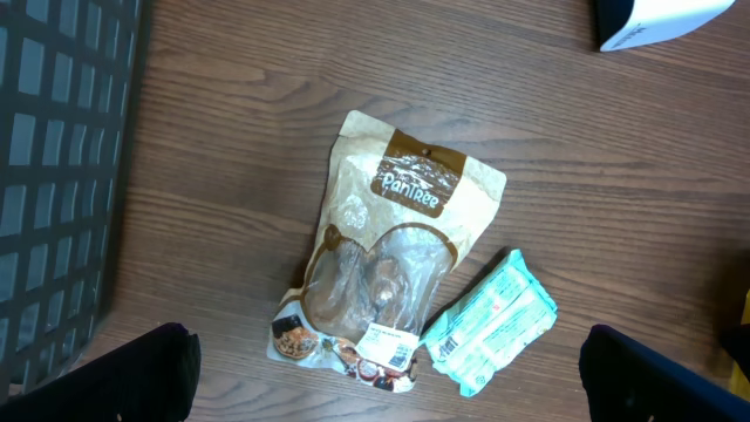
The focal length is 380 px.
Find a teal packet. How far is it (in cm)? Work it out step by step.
Location: (498, 318)
Edge pixels: (439, 372), (538, 283)
Span in the image = sqrt((538 - 439)^2 + (372 - 283)^2) = 133 px
True span ≈ 12.1 cm
Distance from the camera = focal length * true span / span in the image = 380 * 12.1 / 133 = 34.6 cm
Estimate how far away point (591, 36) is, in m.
0.35
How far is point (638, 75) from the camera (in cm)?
35.7
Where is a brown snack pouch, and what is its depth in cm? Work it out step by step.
Location: (413, 194)
Edge pixels: (337, 371), (428, 146)
Span in the image = sqrt((428 - 337)^2 + (371 - 146)^2) = 243 px
True span ≈ 21.5 cm
Distance from the camera = focal length * true span / span in the image = 380 * 21.5 / 243 = 33.6 cm
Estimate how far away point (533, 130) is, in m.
0.35
